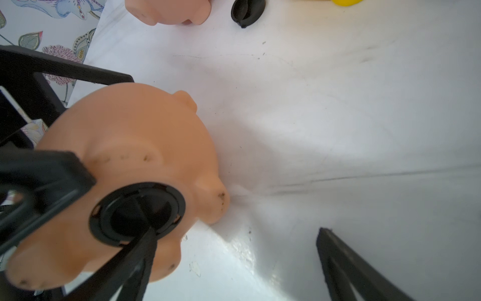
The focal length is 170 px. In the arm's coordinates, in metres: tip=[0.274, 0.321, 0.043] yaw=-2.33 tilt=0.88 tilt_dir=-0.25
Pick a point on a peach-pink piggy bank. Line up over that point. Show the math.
Peach-pink piggy bank: pixel (135, 135)
Going straight down, the gripper lands at: (257, 231)
Offset right in the picture ≈ -0.019 m
Offset up in the picture ≈ 0.045 m
Picture right, in the arm's axes = (cos(yaw), sin(yaw)) = (cos(-2.33), sin(-2.33)) = (-0.688, -0.725)
Picture up, in the arm's axes = (-sin(yaw), cos(yaw)) = (0.725, -0.688)
Move = offset right · picture right + offset up · picture up = -0.019 · (-0.688, -0.725) + 0.045 · (0.725, -0.688) = (0.046, -0.017) m
Target = tip + move = (0.274, 0.321) + (0.046, -0.017) = (0.320, 0.304) m
Distance to move = √(0.046² + (-0.017)²) = 0.049 m
Lined up before moving (within 0.02 m)? 0.049 ≥ 0.02, so no
